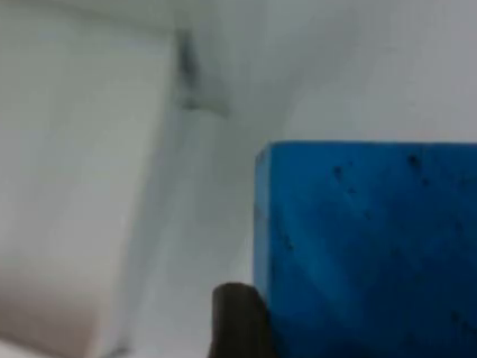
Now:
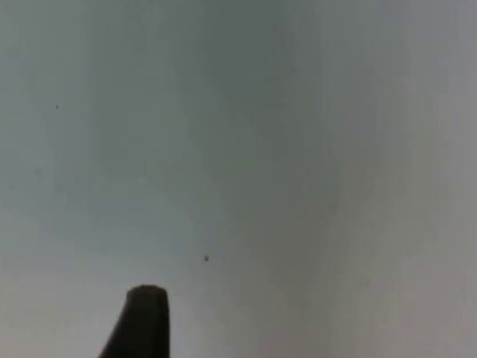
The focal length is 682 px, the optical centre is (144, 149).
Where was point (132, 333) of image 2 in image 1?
on the gripper
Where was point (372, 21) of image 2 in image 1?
out of view
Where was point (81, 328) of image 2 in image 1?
out of view
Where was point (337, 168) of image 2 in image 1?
out of view
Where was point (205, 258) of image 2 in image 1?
out of view
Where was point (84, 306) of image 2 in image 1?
out of view
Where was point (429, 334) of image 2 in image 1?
out of view
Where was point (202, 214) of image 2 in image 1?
out of view
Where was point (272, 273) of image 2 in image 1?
out of view
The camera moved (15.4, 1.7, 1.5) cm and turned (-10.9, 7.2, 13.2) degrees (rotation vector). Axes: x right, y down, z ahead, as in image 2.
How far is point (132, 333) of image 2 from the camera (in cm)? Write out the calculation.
In image 1: it moves with the camera, so can't triangulate
Depth by eye ≈ 9.7 cm
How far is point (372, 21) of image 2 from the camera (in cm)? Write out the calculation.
In image 1: out of view, so can't triangulate
Depth by eye ≈ 33.2 cm
